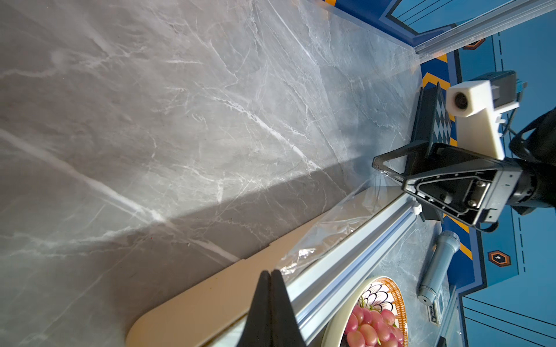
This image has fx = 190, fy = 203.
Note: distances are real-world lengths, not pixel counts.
Query: Can you measure pixel (440, 241) to pixel (451, 309)?
Result: about 266 mm
Query: Which is further into the scene, pixel (451, 309) or pixel (461, 202)?
Result: pixel (451, 309)
Query: Let me check the distance from pixel (205, 176) to pixel (151, 217).
Result: about 47 mm
Query: Could you work out the distance between pixel (152, 271) and pixel (461, 202)?
Result: about 305 mm
Query: What distance is pixel (336, 78) from the camera at?
Result: about 293 mm
